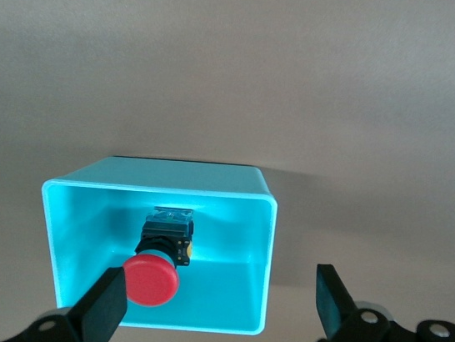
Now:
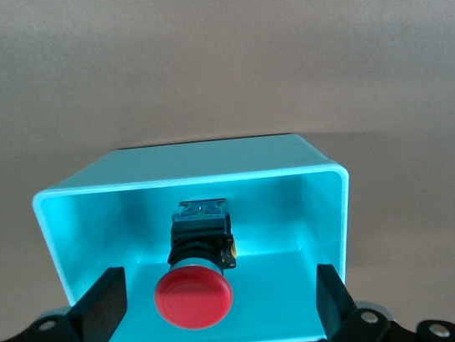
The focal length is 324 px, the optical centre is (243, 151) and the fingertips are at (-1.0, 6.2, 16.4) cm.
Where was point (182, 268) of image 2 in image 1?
[144, 255]
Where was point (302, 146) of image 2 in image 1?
[256, 177]
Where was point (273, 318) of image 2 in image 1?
[213, 312]
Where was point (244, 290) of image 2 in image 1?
[195, 286]
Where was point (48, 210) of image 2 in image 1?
[52, 196]
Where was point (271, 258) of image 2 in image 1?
[222, 265]
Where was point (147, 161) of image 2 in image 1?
[134, 169]
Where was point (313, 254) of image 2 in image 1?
[255, 268]
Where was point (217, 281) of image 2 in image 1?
[169, 271]
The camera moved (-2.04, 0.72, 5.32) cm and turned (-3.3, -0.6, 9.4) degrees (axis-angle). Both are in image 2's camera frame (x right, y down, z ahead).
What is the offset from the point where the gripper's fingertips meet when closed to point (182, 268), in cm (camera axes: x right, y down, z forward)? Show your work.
In image 1: (144, 255)
Lens distortion: small
Without the rotation = (144, 255) rotated by (3.3, 0.6, -9.4) degrees = (166, 249)
Shift in y = 249 - 268 = -19 px
Pixels from centre = 249 - 151 = 98 px
Depth = (focal length × move down - pixels from centre × move ahead) / shift = (324 × 0.72 - 98 × 5.32) / (-19) = (233.28 - 521.36) / (-19) = -288.08 / (-19) = 15.2 cm
Right of the camera = (x - centre x) × depth / focal length = (182 - 243) × 15.2 / 324 = -2.9 cm
Down from the camera = (y - centre y) × depth / focal length = (268 - 151) × 15.2 / 324 = 5.5 cm
From the fingertips = (right, down, depth) - fingertips = (-2.9, 5.5, 15.2) - (-1.0, 6.2, 16.4) = (-1.9, -0.7, -1.2) cm
Between the fingers? yes
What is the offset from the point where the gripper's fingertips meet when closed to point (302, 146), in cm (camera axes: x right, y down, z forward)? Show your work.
In image 1: (256, 177)
Lens distortion: small
Without the rotation = (256, 177) rotated by (3.3, 0.6, -9.4) degrees = (262, 156)
Shift in x = 262 - 302 = -40 px
Pixels from centre = 262 - 243 = 19 px
Depth = (focal length × move right - pixels from centre × move ahead) / shift = (324 × (-2.04) - 19 × 5.32) / (-40) = (-660.96 - 101.08) / (-40) = -762.04 / (-40) = 19.1 cm
Right of the camera = (x - centre x) × depth / focal length = (302 - 243) × 19.1 / 324 = 3.5 cm
Down from the camera = (y - centre y) × depth / focal length = (146 - 151) × 19.1 / 324 = -0.3 cm
From the fingertips = (right, down, depth) - fingertips = (3.5, -0.3, 19.1) - (-1.0, 6.2, 16.4) = (4.5, -6.5, 2.7) cm
Between the fingers? no
